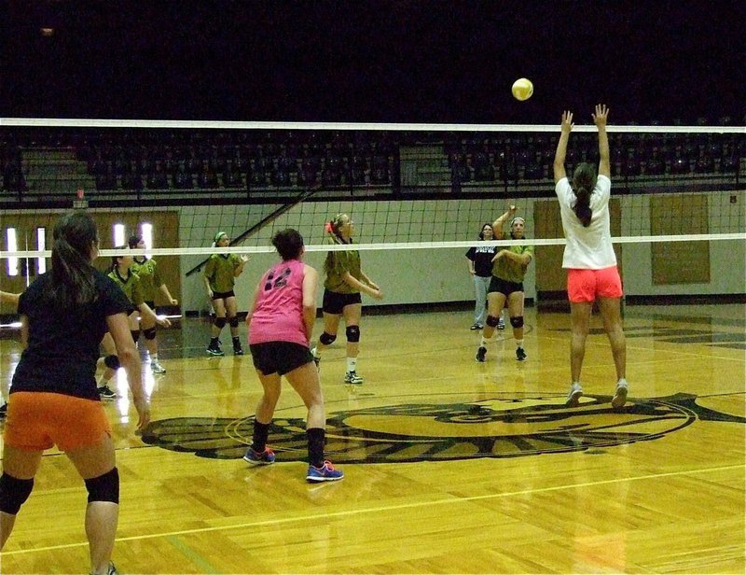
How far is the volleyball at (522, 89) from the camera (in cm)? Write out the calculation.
Edges: (522, 77), (522, 101)
True size ≈ 20.5 cm
Size in the image = 101 - 77 = 24 px
Focal length ≈ 1020 px
Distance from the camera = focal length * true size / size in the image = 1020 * 20.5 / 24 = 871.2 cm
